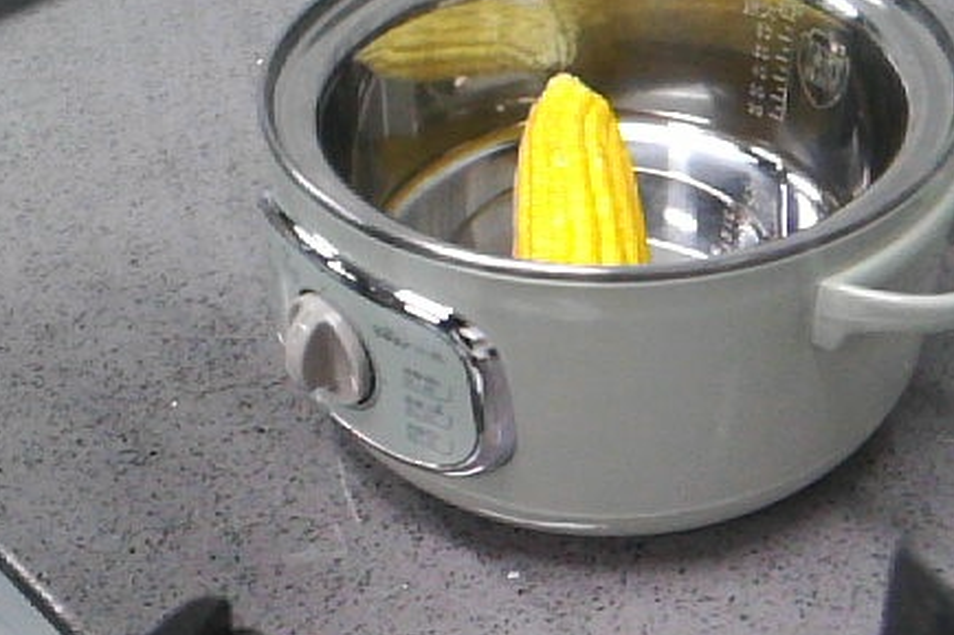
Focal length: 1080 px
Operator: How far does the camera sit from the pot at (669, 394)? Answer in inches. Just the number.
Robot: 12.6
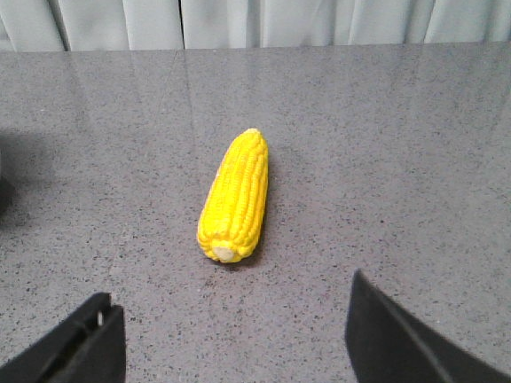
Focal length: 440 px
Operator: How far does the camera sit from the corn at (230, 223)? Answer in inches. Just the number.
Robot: 13.4
